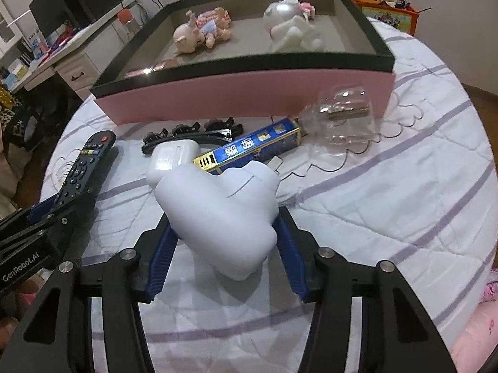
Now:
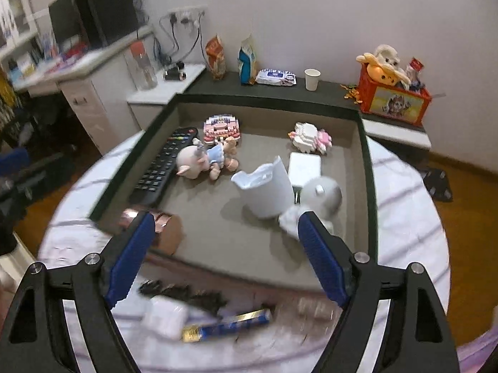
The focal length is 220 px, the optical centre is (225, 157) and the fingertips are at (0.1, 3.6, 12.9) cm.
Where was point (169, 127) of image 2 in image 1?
[165, 33]
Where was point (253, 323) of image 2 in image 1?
[277, 144]
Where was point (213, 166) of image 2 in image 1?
[208, 35]
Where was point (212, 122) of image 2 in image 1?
[203, 15]
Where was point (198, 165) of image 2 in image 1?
[193, 34]
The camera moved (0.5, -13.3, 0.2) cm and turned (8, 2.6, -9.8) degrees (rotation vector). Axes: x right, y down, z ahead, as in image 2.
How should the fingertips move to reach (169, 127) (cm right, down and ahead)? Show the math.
In image 1: (165, 33)
Lens distortion: too large to triangulate
Estimated depth ≈ 33.2 cm
Right of the camera ≈ -8.6 cm
Down from the camera ≈ -4.6 cm
Offset = (right, down, depth) − fingertips = (-8.6, -4.6, 33.2) − (0.1, 3.6, 12.9) = (-8.7, -8.2, 20.3) cm
If I closed now, would that point be between the fingertips? no
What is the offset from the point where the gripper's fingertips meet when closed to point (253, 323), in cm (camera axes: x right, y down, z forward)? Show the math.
In image 1: (277, 144)
Lens distortion: too large to triangulate
Estimated depth ≈ 14.9 cm
Right of the camera ≈ 2.4 cm
Down from the camera ≈ 14.3 cm
Offset = (right, down, depth) − fingertips = (2.4, 14.3, 14.9) − (0.1, 3.6, 12.9) = (2.3, 10.7, 2.0) cm
If I closed now, would that point be between the fingertips? no
